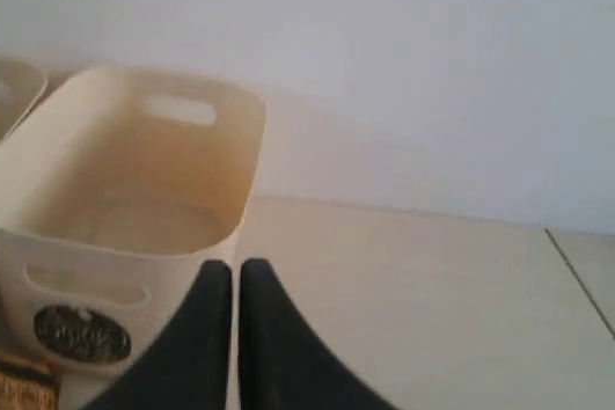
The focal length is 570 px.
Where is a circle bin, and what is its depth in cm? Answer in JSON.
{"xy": [123, 193], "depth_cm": 59.9}
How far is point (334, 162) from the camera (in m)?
0.594
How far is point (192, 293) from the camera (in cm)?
9.8
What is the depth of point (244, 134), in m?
0.531
